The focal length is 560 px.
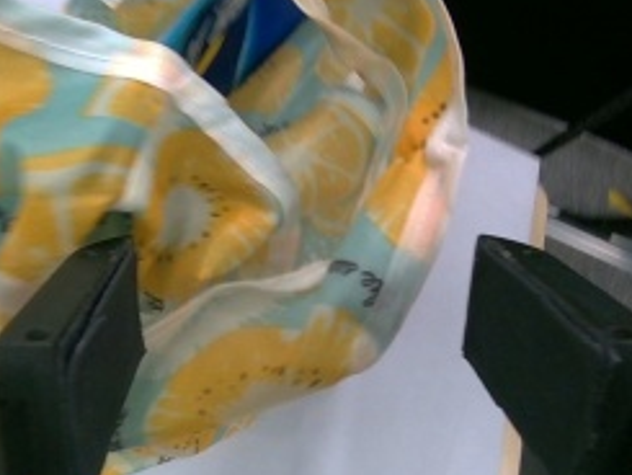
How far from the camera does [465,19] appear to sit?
1.263 m

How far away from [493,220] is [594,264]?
109.1 centimetres

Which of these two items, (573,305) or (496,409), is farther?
(496,409)

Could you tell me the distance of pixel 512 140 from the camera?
148.0 centimetres

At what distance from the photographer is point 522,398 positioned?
91 millimetres

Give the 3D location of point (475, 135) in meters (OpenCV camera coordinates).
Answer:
(0.131, -0.085, 0.485)

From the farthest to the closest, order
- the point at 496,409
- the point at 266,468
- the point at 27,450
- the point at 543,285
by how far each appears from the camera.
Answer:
the point at 496,409 → the point at 266,468 → the point at 543,285 → the point at 27,450

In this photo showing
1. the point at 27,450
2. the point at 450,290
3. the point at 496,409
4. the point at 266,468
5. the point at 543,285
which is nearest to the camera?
the point at 27,450

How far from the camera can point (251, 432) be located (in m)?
0.309

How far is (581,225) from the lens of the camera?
1443 millimetres

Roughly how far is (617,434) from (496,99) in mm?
1510

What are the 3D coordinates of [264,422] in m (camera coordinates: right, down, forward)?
(-0.030, 0.105, 0.315)

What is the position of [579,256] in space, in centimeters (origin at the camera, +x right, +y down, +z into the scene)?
(61.7, 4.6, 140.3)

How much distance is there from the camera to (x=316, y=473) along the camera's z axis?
31.1 centimetres

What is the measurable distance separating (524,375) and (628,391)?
0.69 inches

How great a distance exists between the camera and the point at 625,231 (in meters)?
1.391

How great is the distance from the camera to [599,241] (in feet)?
4.723

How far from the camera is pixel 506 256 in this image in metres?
0.097

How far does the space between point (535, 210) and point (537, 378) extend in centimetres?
41.1

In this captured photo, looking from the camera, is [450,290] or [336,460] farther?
[450,290]

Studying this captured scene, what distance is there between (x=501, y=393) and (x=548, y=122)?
5.141ft
